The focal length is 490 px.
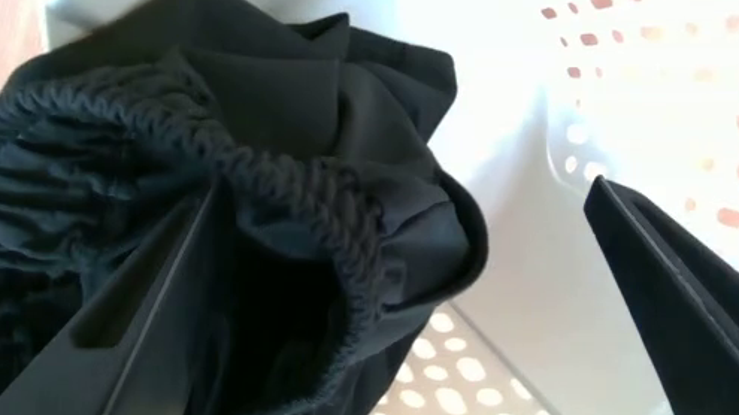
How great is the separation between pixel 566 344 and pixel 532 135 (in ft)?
0.727

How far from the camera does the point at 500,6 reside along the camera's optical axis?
0.441 meters

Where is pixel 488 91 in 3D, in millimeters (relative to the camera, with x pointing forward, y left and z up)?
(483, -120, 115)

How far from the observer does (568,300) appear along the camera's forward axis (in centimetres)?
39.7

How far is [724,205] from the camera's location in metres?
0.343

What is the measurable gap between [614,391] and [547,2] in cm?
31.8

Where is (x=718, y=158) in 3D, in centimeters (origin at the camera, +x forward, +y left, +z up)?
(34.7, -25.5, 3.5)

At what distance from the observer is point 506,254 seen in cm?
46.1

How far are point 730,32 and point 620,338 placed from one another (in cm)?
22.2

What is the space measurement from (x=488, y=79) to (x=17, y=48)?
0.422 metres

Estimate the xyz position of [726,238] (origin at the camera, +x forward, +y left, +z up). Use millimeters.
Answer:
(340, -257, -22)

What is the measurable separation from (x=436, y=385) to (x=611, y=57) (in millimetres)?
308

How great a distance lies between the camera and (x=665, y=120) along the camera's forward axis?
385mm

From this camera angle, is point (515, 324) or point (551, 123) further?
point (551, 123)

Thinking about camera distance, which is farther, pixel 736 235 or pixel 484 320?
pixel 484 320

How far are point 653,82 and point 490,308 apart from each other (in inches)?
8.99

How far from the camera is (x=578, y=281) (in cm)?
40.5

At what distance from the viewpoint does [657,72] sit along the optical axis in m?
0.377

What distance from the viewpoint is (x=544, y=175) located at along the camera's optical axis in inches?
19.40

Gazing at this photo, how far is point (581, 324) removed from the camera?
37.8 centimetres
